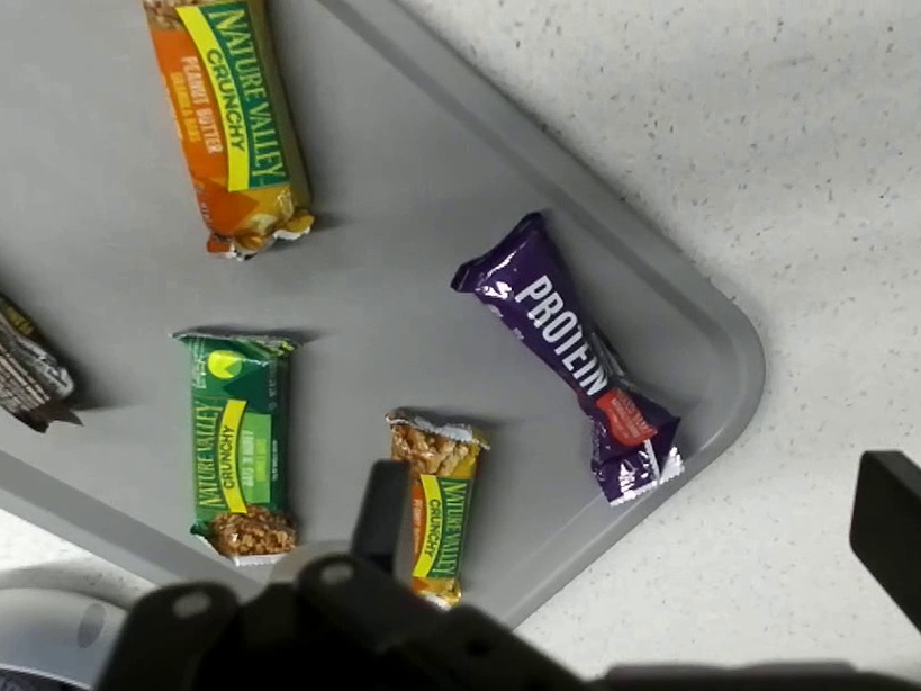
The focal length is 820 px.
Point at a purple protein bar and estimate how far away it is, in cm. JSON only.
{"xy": [566, 338], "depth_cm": 35.9}
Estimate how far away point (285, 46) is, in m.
0.317
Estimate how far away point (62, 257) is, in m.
0.355
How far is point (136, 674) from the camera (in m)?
0.093
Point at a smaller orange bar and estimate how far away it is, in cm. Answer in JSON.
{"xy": [441, 528], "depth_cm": 41.4}
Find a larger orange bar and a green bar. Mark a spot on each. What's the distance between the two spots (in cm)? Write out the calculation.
Larger orange bar: pixel (232, 123), depth ≈ 30.5 cm
Green bar: pixel (240, 439), depth ≈ 38.3 cm
Difference in the image plane ≈ 12.3 cm
Depth difference = 38.3 − 30.5 = 7.8 cm
Distance = √(difference in the image plane² + depth difference²) = √(12.3² + 7.8²) = 14.6 cm
